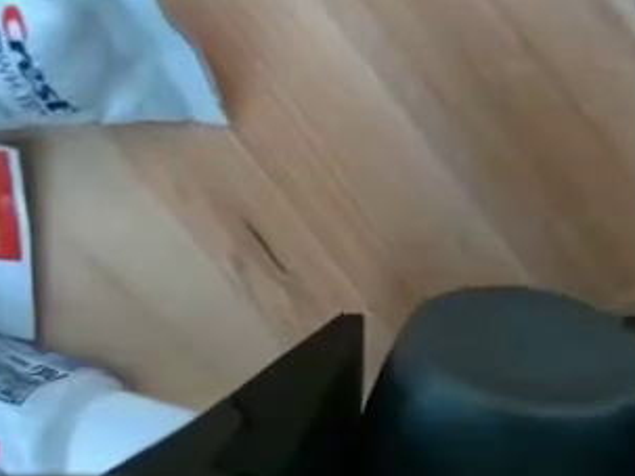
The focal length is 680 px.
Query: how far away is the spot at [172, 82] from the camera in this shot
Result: 4.2 inches
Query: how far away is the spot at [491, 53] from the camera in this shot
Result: 3.9 inches
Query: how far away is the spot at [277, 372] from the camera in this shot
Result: 3.3 inches
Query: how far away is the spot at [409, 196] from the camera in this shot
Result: 4.3 inches
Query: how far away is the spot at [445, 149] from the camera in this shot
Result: 4.1 inches
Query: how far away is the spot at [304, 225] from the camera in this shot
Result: 4.6 inches
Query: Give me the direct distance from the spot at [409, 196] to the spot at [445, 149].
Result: 0.4 inches
